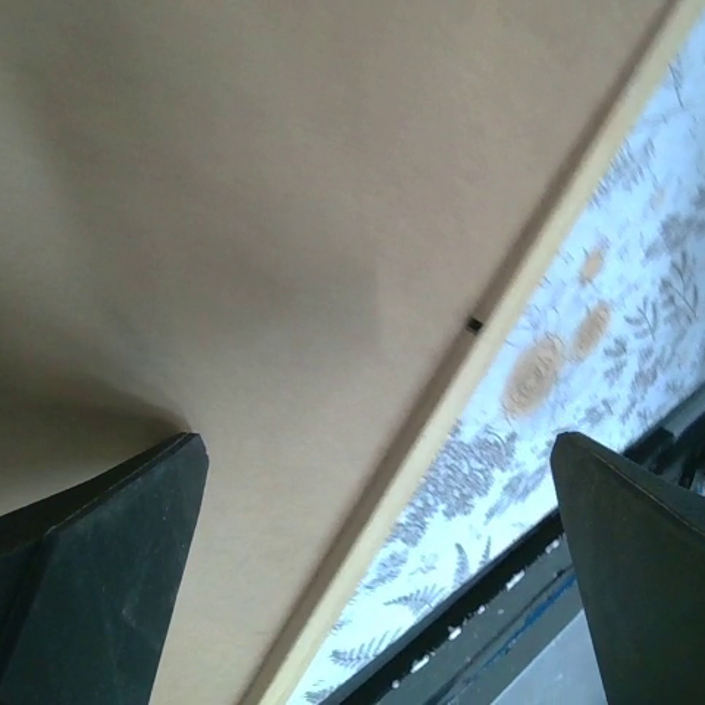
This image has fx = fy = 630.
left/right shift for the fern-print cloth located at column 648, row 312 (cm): right by 13.5
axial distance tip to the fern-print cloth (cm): 14.6
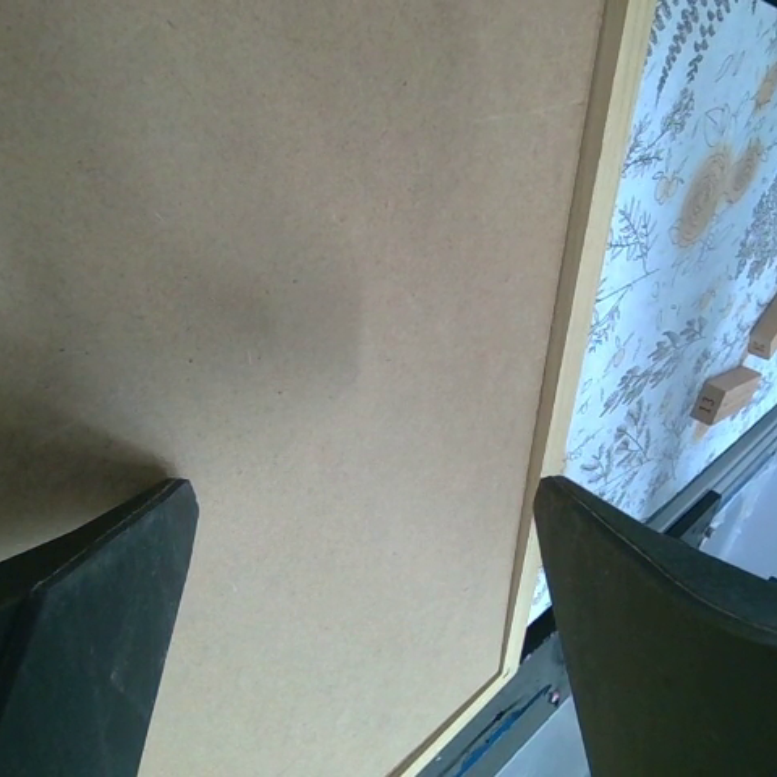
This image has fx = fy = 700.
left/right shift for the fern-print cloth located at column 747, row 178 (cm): right by 18.0
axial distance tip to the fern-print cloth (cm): 21.1
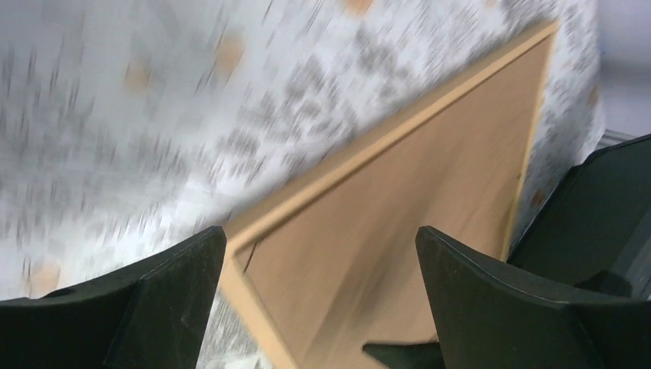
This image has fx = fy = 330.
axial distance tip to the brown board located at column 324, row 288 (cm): 2.5
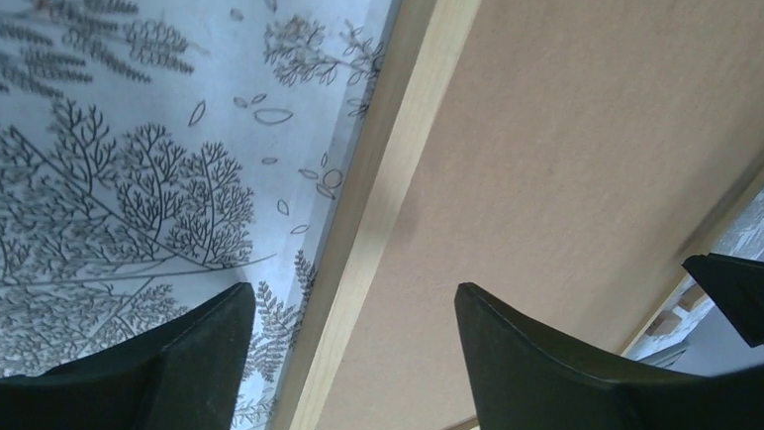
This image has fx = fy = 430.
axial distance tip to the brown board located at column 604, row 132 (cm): 8.6
